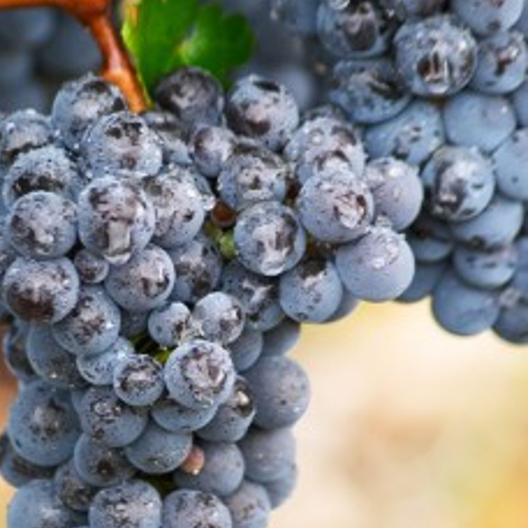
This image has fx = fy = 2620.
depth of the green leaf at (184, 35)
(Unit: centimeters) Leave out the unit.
53.9
